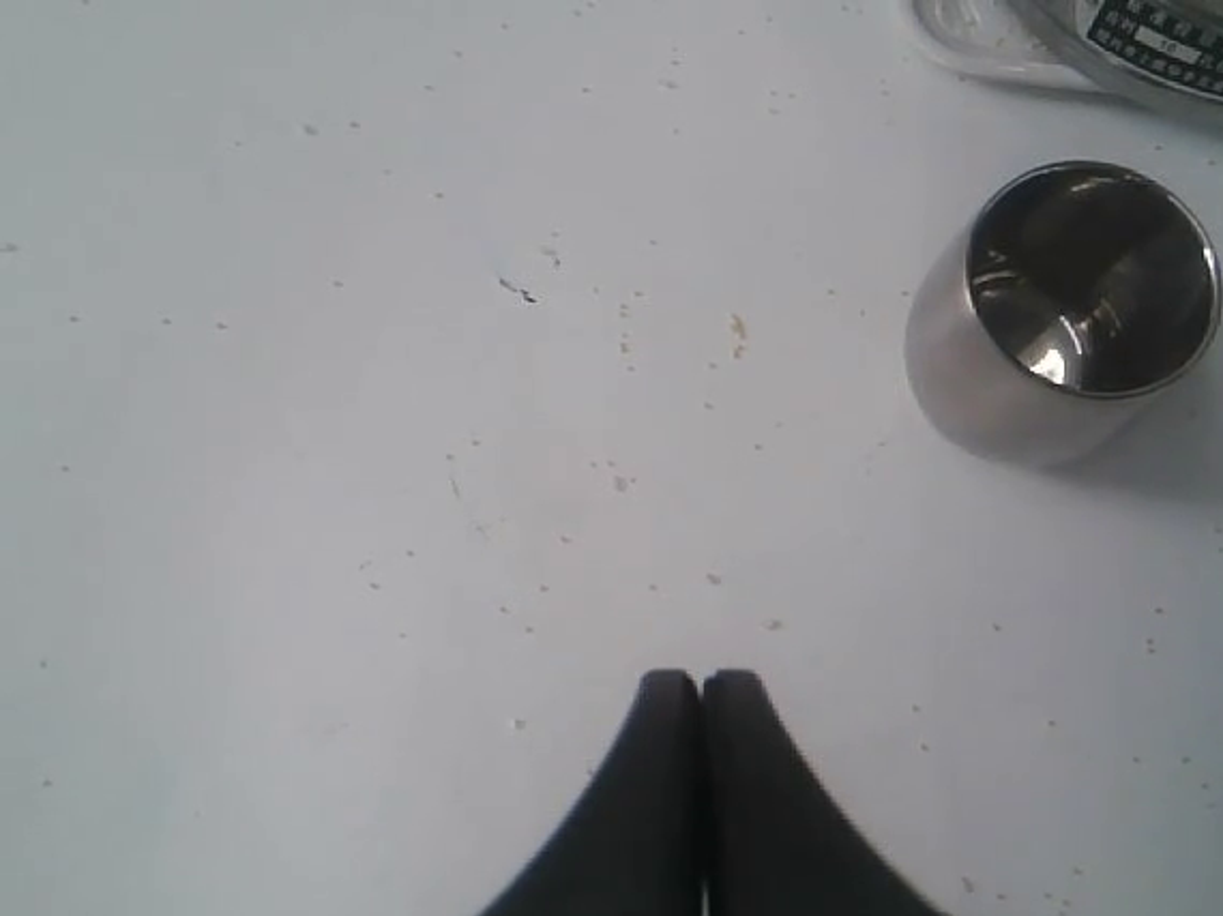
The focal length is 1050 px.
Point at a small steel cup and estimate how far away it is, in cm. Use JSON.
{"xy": [1069, 305], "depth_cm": 33.1}
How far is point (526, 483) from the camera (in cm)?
32.9
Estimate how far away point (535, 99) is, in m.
0.37
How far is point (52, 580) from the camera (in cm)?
31.6
